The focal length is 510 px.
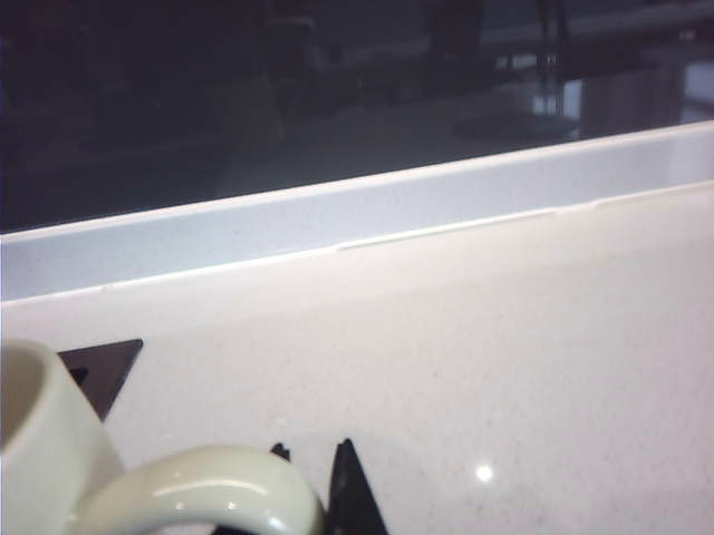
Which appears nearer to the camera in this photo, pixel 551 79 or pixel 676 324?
pixel 676 324

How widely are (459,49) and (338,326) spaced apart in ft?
0.825

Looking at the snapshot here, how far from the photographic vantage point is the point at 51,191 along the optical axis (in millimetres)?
410

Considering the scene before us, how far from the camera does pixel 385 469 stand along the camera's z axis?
8.29 inches

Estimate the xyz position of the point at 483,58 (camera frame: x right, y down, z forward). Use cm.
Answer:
(9.9, -17.1, 41.9)

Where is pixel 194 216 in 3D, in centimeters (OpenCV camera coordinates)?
(-13.6, -4.0, 40.9)

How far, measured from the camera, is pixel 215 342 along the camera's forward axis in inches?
12.74

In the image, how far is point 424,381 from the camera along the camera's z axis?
0.260 meters

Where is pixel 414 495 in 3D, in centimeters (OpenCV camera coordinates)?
(2.0, 8.9, 19.7)

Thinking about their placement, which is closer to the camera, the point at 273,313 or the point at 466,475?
the point at 466,475

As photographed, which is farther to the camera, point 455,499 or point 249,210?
point 249,210

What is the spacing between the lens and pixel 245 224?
0.416 metres

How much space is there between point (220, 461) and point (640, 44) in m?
0.488

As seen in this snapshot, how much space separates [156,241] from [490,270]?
26.4 cm

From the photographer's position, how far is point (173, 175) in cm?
41.9

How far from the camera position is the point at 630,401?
22.7 centimetres

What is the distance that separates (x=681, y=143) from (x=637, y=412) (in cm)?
32.5

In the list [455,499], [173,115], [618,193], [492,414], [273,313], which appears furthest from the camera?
[618,193]

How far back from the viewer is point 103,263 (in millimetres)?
413

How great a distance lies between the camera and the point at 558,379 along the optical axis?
0.248 m

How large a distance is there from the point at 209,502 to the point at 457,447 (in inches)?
6.27

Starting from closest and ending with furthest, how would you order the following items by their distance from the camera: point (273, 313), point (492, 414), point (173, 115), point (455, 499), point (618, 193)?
point (455, 499) < point (492, 414) < point (273, 313) < point (173, 115) < point (618, 193)

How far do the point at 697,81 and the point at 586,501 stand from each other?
422mm
